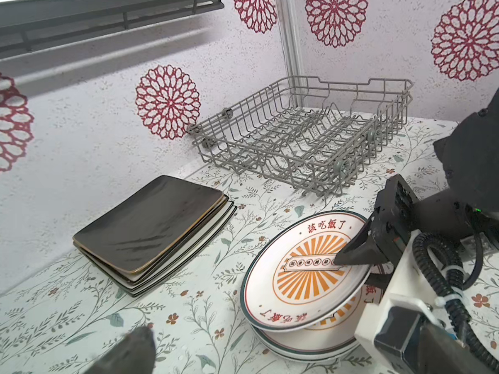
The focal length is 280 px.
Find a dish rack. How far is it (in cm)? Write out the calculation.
Position in the image: (304, 133)
Opposite edges: (189, 132), (390, 138)
Apparent span = √((390 - 189)² + (138 - 132)²) = 201 px
True span ≈ 53.0 cm
Depth = focal length · true span / apparent span = 280 · 53.0 / 201 = 73.8 cm
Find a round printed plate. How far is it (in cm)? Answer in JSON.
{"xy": [295, 289], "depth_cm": 34.5}
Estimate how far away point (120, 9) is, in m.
0.479
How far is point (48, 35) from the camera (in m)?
0.433
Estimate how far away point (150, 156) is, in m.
0.702
